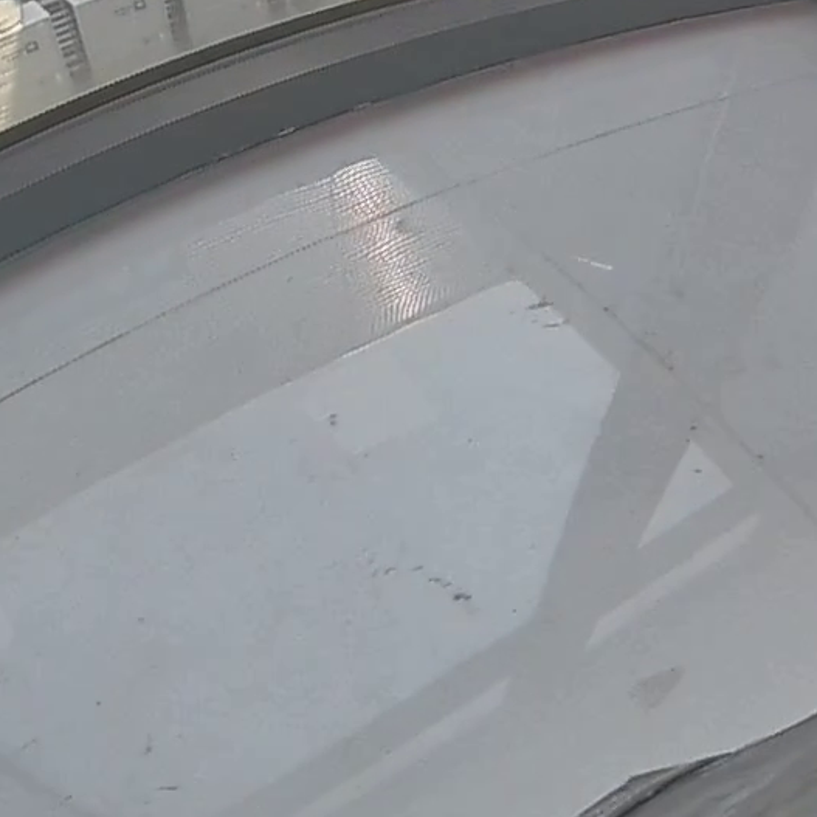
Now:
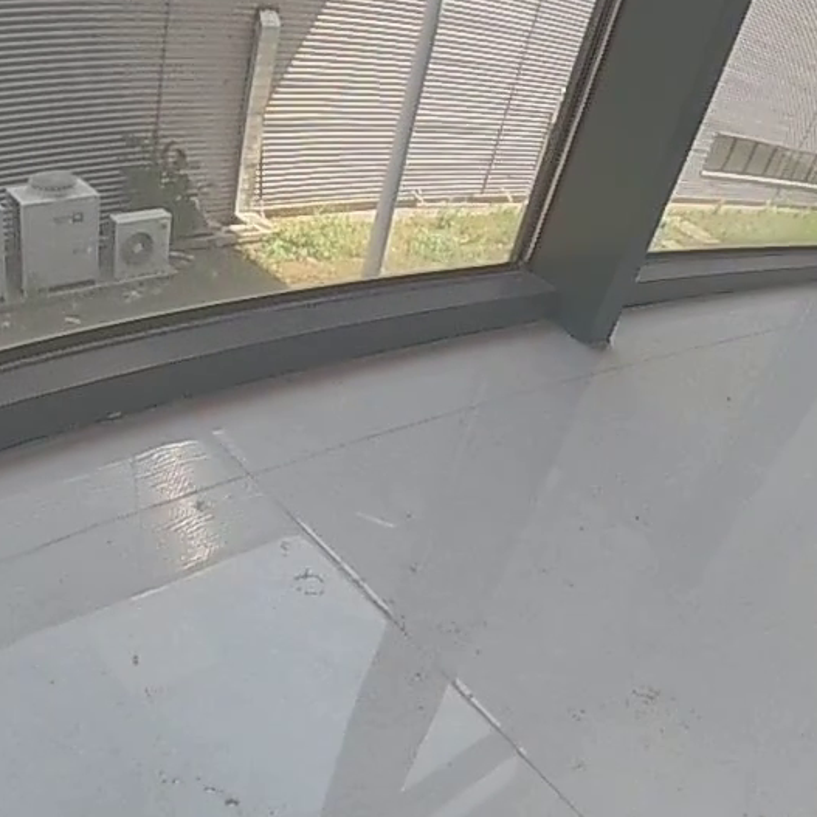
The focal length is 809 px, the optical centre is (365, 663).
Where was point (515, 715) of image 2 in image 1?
[809, 482]
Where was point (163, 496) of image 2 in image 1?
[355, 219]
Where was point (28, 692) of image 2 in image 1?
[203, 470]
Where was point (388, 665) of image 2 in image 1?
[648, 417]
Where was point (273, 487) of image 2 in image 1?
[489, 202]
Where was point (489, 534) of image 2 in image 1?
[762, 252]
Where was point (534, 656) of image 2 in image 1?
out of view
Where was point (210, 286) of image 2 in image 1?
out of view
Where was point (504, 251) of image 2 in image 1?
out of view
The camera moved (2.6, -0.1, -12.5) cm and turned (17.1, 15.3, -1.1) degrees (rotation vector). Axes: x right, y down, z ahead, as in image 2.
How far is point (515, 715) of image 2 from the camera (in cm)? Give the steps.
Same point in image 1: (809, 482)
Lens distortion: too large to triangulate
Depth: about 70.0 cm
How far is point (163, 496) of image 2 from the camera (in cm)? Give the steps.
Same point in image 1: (355, 219)
Lens distortion: too large to triangulate
Depth: about 78.4 cm
